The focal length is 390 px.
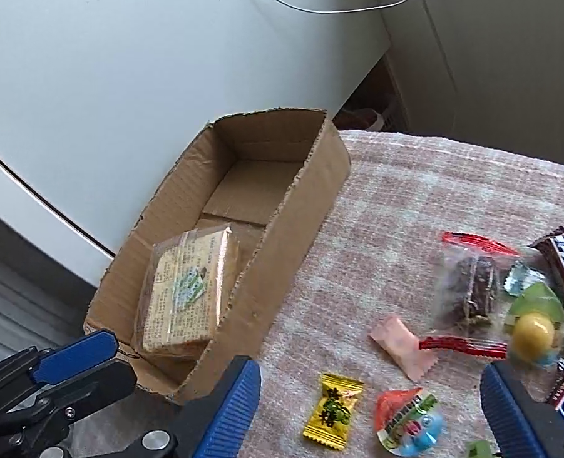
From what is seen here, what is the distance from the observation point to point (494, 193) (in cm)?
26.3

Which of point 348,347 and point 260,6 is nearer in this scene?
point 348,347

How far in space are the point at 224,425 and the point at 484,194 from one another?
259 millimetres

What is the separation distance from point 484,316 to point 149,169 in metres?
0.375

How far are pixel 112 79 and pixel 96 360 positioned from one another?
29.3cm

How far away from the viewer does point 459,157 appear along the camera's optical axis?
0.297 m

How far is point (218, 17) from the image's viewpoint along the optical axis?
43.3cm

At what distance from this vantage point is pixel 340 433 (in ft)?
0.713

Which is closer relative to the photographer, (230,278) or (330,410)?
(330,410)

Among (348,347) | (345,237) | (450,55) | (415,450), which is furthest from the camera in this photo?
(450,55)

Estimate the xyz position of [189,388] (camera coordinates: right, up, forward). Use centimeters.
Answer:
(-6.4, -10.0, 23.1)

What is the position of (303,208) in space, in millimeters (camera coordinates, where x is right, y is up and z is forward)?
(17, 16, 299)

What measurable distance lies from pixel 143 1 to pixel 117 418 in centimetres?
43.2

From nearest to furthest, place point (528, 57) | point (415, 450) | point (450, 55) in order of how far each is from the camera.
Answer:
1. point (415, 450)
2. point (528, 57)
3. point (450, 55)

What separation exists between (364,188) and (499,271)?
143 millimetres

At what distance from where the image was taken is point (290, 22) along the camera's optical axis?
0.516 metres

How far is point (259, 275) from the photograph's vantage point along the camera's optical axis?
266mm

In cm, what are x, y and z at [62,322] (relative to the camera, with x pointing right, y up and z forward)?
(-33.5, -12.6, 49.8)

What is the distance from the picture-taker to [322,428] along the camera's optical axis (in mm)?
224

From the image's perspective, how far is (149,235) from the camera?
0.382 metres

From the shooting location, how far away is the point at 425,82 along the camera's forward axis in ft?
2.319

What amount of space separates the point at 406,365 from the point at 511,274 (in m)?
0.092
